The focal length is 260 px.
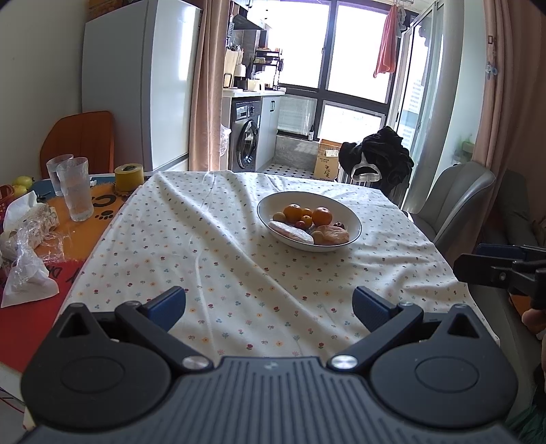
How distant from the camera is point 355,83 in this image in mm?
2477

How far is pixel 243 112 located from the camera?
1860 mm

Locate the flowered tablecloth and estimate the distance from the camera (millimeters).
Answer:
(212,260), 404 millimeters

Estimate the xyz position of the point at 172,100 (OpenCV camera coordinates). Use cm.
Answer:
(-47.6, -62.1, 106.2)

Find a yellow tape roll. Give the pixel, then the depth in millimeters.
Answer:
[128,177], 566 millimeters

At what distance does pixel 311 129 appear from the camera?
2.93 meters

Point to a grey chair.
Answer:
(457, 202)

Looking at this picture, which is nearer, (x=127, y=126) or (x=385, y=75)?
(x=127, y=126)

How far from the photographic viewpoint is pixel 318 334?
0.30 metres

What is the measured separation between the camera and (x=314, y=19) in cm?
221.2

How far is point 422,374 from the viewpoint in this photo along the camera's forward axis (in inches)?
1.91

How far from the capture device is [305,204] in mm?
564

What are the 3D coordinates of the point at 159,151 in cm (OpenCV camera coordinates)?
(-52.9, -36.6, 109.6)

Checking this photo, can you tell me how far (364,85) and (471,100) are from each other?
1.76 meters

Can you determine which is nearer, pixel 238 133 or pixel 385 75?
pixel 238 133

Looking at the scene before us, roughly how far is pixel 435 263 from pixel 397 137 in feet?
3.64

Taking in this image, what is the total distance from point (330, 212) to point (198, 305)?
12.56 inches

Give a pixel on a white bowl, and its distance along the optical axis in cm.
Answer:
(270, 207), 52.2 cm

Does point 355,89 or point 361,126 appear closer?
point 355,89

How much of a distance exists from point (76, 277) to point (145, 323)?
0.35 meters

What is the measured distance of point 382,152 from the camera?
130.1 centimetres
